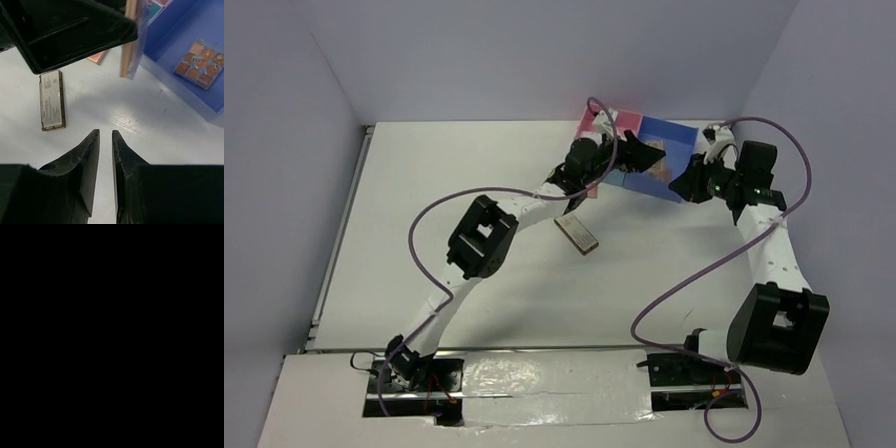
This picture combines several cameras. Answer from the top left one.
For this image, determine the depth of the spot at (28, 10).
13.1 centimeters
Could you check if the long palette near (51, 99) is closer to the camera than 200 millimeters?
no
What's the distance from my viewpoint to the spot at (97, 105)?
36.5 centimeters
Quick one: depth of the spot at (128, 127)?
33.8 centimeters
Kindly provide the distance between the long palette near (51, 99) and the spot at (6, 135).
14.8 centimeters
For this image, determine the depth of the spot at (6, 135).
42.5 centimeters
